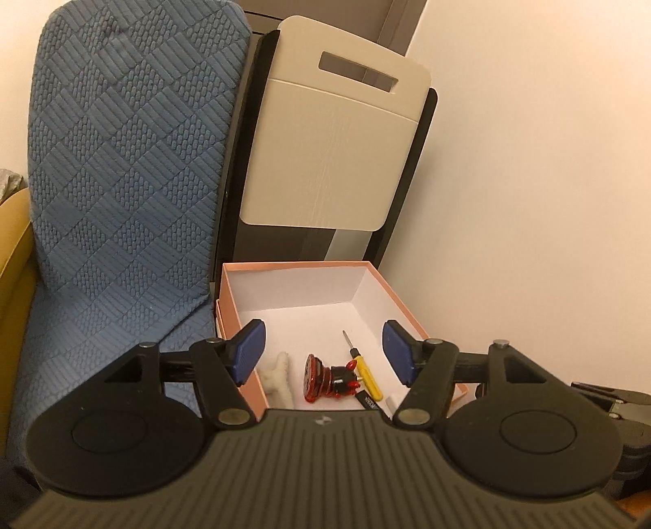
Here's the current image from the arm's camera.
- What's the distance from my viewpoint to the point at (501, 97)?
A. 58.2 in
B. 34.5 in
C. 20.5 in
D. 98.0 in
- C. 20.5 in
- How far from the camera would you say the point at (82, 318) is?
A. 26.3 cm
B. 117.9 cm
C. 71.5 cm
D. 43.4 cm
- D. 43.4 cm
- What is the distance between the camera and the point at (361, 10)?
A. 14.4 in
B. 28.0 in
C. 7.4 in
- B. 28.0 in
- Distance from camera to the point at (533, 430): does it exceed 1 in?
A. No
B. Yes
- B. Yes
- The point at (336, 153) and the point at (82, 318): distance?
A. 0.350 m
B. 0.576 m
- B. 0.576 m
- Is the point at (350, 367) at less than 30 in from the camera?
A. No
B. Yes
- B. Yes
